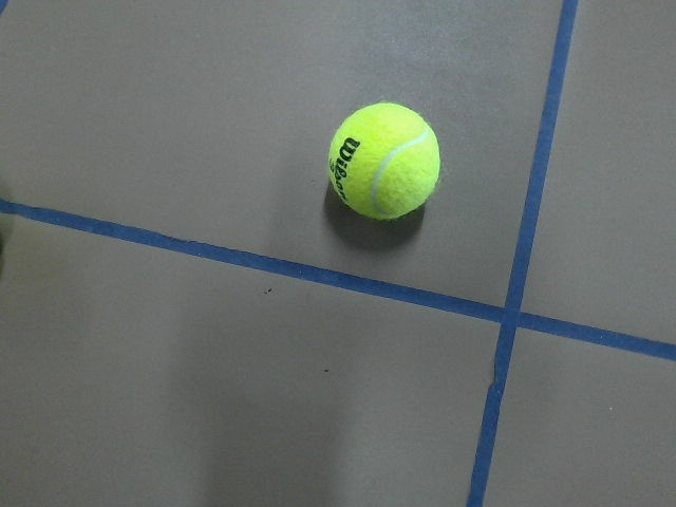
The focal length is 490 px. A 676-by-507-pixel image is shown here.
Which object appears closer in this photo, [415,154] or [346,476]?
[415,154]

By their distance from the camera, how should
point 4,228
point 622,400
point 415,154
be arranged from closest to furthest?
point 415,154 → point 622,400 → point 4,228

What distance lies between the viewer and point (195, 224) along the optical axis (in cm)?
33.3

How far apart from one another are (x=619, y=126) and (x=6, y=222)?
42.3 cm

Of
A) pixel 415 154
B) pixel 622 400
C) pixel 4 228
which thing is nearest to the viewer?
pixel 415 154

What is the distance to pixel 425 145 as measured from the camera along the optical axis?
0.892ft

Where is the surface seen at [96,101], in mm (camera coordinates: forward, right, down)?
(344, -171, -106)

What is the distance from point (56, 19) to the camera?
35.2 cm

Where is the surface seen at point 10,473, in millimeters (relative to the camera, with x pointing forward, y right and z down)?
(322, -219, 148)

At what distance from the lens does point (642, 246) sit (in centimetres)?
31.8

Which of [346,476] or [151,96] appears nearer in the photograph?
[346,476]

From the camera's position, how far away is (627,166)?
323 mm

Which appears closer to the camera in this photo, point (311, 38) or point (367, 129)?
point (367, 129)

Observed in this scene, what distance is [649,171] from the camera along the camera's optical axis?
322 millimetres

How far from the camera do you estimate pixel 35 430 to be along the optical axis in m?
0.324

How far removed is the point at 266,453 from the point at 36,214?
227 mm

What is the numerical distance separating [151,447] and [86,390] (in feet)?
0.192

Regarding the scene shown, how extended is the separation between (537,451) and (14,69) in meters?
0.444

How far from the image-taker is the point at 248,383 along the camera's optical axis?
0.321 metres

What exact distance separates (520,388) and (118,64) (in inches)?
13.86

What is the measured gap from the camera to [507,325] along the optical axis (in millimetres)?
317

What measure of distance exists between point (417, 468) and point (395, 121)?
215mm

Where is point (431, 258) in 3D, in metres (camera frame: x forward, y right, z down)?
(0.323, 0.061, 0.004)
